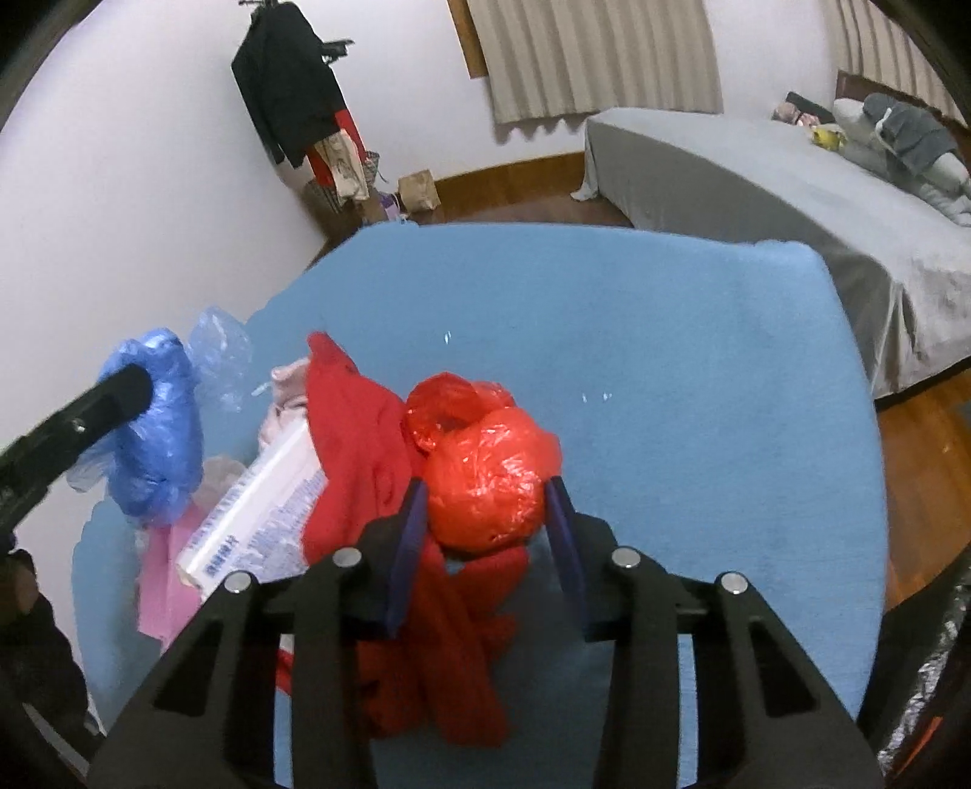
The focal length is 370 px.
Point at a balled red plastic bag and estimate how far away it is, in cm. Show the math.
Location: (487, 472)
Edge pixels: (487, 415), (501, 547)
Apparent size = sqrt((501 - 487)^2 + (547 - 415)^2) = 133 px
True size ≈ 4.6 cm
Depth = focal length * true size / apparent size = 370 * 4.6 / 133 = 12.8 cm
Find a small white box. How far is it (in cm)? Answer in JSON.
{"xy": [254, 530], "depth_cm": 9.6}
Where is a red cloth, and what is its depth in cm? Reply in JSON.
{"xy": [433, 672], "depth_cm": 9.0}
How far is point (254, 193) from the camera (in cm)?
107.4
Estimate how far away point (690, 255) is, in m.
0.252
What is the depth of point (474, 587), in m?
0.121
